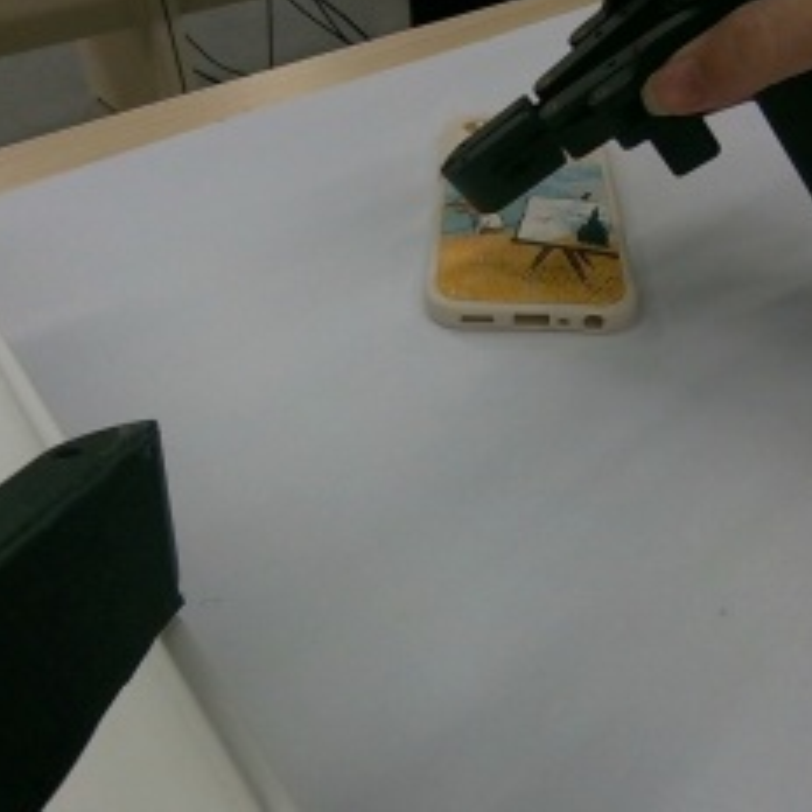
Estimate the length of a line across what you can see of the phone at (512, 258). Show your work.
True span ≈ 8.2 cm
Opposite edges: (428, 275), (620, 237)
Span in the image = √((620 − 428)² + (275 − 237)²) = 196 px
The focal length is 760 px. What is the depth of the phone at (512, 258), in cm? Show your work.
Depth = focal length × true span ÷ span in the image = 760 × 8.2 ÷ 196 = 31.8 cm
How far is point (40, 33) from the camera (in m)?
1.421
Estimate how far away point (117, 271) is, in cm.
31.5
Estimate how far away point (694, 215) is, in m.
0.358
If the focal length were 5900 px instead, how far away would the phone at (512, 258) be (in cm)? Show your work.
Depth = focal length × true span ÷ span in the image = 5900 × 8.2 ÷ 196 = 246.8 cm
